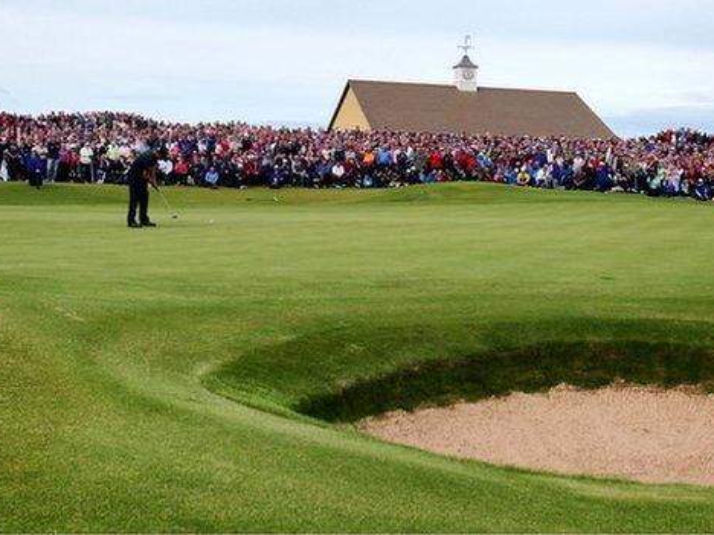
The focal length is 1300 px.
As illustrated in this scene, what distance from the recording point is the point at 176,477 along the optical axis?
1056 cm

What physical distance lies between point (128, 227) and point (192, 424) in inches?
891

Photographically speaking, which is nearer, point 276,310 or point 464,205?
point 276,310

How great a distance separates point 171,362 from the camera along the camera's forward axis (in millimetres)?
16111

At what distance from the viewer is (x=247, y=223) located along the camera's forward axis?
1516 inches

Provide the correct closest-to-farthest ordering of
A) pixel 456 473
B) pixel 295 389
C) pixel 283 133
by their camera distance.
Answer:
1. pixel 456 473
2. pixel 295 389
3. pixel 283 133

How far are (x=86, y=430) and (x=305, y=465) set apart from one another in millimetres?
2038

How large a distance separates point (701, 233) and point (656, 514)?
26378 millimetres

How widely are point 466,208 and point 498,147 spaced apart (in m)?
20.7

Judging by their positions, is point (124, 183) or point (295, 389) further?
point (124, 183)

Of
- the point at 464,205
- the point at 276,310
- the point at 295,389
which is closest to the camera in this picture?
the point at 295,389

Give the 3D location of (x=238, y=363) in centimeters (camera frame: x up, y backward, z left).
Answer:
(-123, -1672, 152)

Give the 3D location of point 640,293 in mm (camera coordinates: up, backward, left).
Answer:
(-448, -22407, -4891)

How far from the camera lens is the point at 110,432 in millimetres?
11750

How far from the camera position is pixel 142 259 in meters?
24.9

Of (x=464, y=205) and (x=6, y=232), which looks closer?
(x=6, y=232)

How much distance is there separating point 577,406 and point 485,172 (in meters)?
52.1

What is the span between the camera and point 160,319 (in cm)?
1806

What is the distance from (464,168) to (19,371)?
2220 inches

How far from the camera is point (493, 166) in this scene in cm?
6968

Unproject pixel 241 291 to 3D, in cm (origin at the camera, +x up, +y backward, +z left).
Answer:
(-39, -2095, 185)

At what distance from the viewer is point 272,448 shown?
11791 millimetres

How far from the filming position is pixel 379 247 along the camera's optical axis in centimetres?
2912
